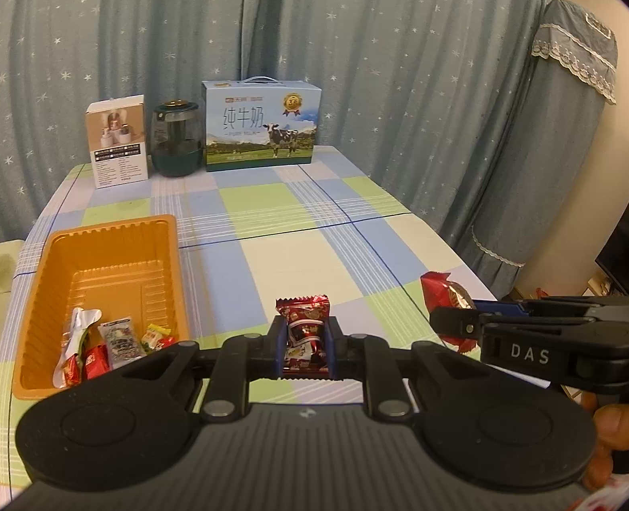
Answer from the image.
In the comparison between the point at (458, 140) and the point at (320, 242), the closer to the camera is the point at (320, 242).
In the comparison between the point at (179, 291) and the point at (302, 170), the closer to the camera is the point at (179, 291).
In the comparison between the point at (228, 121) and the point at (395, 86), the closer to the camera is the point at (228, 121).
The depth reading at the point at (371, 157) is 106.0 cm.
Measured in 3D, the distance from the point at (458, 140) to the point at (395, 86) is 40.6 cm.
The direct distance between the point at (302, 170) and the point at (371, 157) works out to 44.2 cm.
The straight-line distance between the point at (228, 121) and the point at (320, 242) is 35.0 cm.
